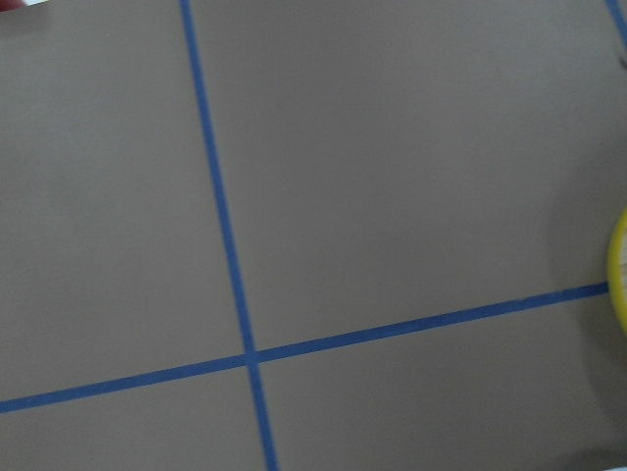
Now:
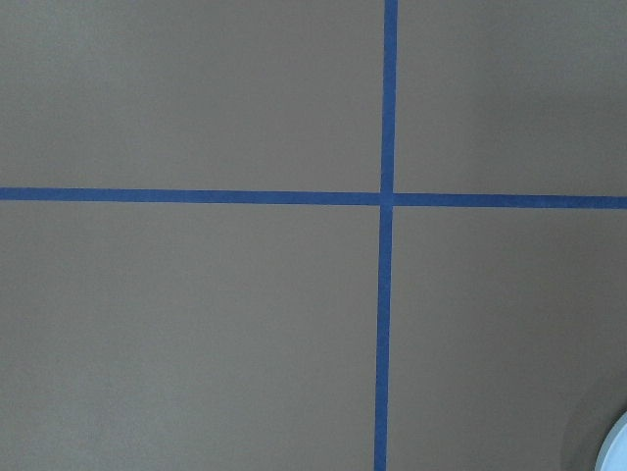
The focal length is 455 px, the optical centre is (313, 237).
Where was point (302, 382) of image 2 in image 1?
out of view
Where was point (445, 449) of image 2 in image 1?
out of view
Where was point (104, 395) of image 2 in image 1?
out of view
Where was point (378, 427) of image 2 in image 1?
out of view
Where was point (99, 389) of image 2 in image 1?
out of view
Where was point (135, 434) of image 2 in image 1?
out of view
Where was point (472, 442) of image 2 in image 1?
out of view
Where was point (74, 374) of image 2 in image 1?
out of view
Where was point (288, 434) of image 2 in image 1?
out of view
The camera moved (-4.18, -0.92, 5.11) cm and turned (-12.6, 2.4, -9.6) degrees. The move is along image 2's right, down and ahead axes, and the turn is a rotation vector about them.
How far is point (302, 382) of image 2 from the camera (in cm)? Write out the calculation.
Same point in image 1: out of view, so can't triangulate
Estimated depth ≈ 37.2 cm
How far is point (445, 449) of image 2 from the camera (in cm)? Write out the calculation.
Same point in image 1: out of view, so can't triangulate
Estimated depth ≈ 37.2 cm
